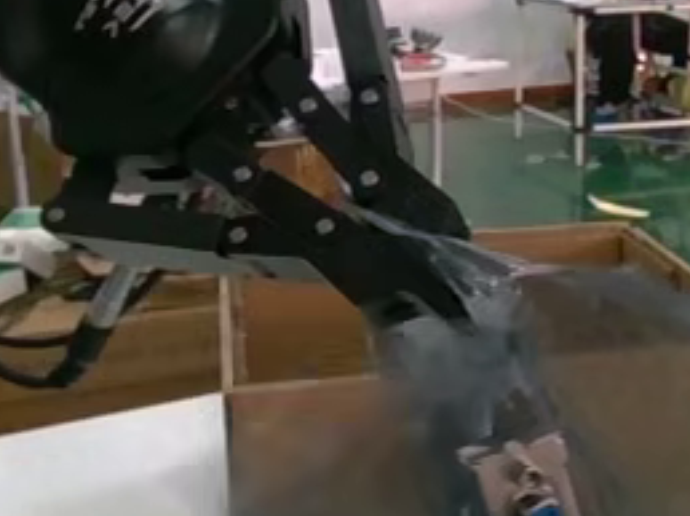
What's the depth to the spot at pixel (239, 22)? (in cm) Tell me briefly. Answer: The camera sees the spot at pixel (239, 22) at a depth of 25.3 cm.
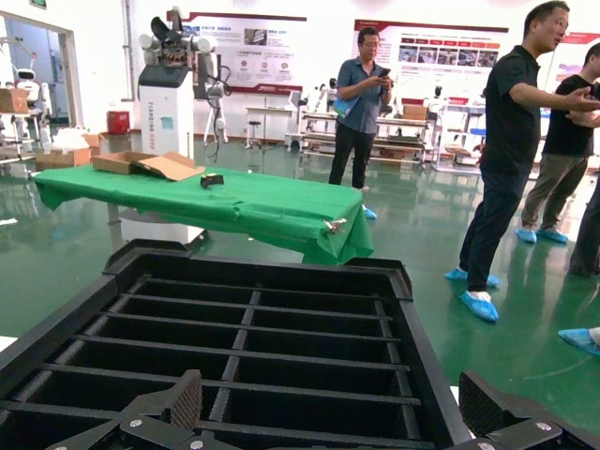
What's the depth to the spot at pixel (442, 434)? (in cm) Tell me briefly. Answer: The camera sees the spot at pixel (442, 434) at a depth of 23.4 cm.
